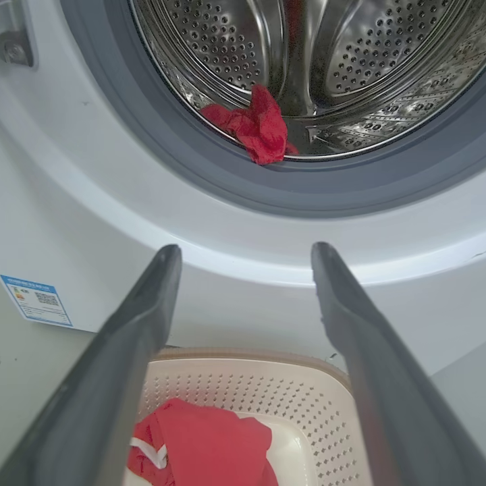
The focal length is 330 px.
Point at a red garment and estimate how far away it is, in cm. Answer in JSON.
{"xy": [217, 443], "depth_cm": 37.8}
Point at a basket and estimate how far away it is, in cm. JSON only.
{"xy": [283, 389], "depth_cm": 42.5}
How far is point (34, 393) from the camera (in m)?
0.453
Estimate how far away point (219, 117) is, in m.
0.384
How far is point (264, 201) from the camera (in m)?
0.305
